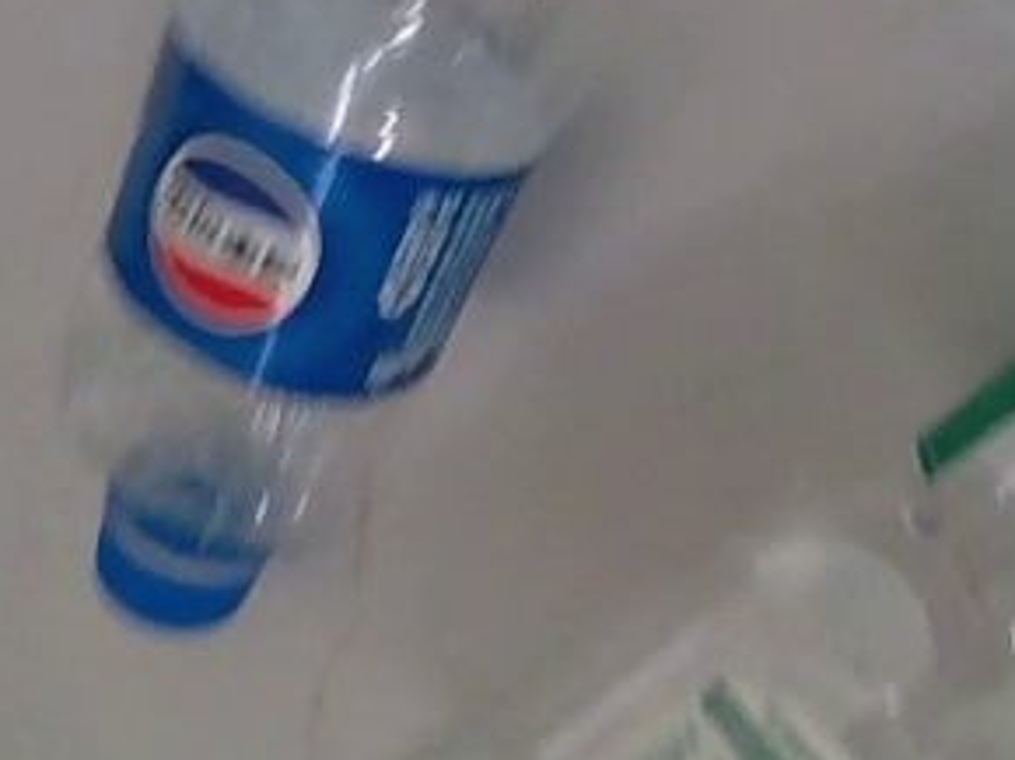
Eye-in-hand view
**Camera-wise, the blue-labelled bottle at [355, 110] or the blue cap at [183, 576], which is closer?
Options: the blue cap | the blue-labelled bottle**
the blue-labelled bottle

